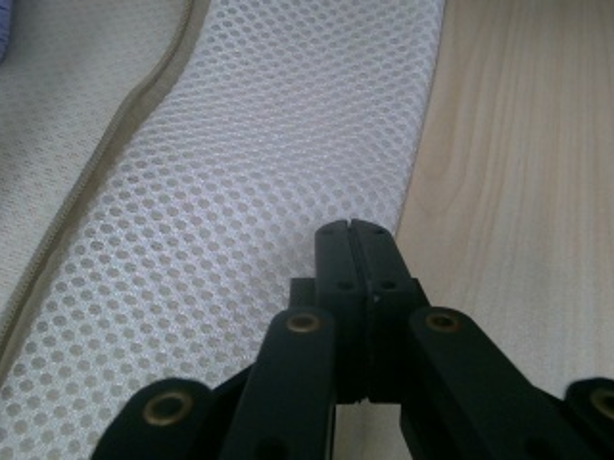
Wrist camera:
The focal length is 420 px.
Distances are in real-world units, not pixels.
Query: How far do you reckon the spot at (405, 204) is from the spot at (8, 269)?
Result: approximately 11.8 cm
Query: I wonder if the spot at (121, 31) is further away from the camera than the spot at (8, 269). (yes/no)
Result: yes
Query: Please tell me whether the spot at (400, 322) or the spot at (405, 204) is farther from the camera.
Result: the spot at (405, 204)
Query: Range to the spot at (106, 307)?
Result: approximately 11.3 cm
